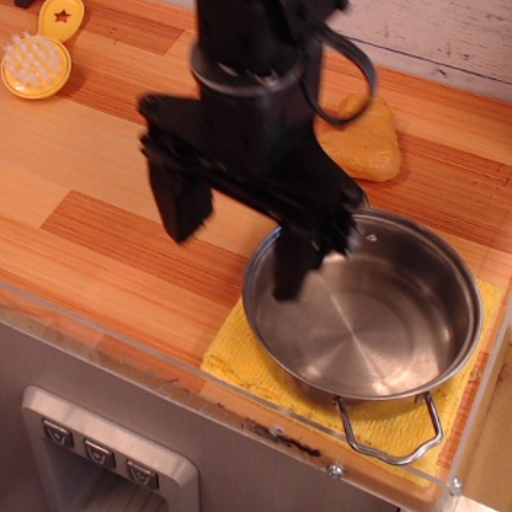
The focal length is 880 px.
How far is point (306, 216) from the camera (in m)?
0.338
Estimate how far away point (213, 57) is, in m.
0.310
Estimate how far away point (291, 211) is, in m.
0.345
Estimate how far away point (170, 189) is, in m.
0.372
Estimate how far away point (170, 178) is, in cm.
36.7
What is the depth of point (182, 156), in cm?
36.9
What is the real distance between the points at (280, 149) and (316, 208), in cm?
2.7
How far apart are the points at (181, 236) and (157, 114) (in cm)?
6.4
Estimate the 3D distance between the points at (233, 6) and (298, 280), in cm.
12.3
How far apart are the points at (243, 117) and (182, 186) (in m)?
0.068
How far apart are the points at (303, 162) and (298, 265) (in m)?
0.042
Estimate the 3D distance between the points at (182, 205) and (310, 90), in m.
0.080
